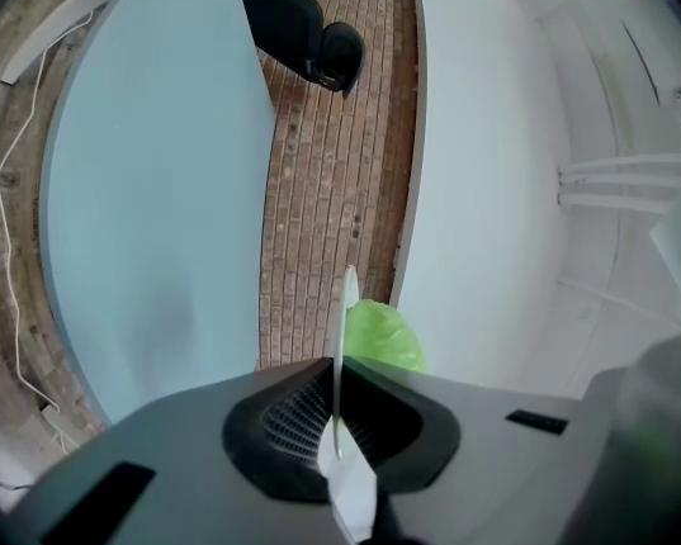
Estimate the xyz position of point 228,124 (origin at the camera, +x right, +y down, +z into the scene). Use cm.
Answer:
(-25.3, -33.7, 32.8)

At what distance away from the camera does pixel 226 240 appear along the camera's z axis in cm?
45.3

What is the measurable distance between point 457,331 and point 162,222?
1.30m

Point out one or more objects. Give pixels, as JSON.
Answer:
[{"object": "plate", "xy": [351, 484]}, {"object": "cabbage", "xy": [382, 335]}]

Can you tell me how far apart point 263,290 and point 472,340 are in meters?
1.27

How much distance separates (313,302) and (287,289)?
14.6cm

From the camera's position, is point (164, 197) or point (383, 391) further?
point (164, 197)

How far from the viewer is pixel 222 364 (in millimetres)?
468

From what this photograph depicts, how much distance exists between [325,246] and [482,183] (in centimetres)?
86.7

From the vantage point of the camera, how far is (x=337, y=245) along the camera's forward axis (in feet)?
2.90

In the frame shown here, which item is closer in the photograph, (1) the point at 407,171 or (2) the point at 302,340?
(1) the point at 407,171

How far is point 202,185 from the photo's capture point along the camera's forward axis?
297 mm

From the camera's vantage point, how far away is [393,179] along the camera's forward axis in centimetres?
84.7

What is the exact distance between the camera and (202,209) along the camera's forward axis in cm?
31.5

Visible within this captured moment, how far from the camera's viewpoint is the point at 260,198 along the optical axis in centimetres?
70.4

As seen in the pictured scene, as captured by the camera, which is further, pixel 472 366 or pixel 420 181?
pixel 472 366

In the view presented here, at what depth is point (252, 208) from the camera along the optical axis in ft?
2.07

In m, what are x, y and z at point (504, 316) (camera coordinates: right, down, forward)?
(1.108, 0.302, 1.059)
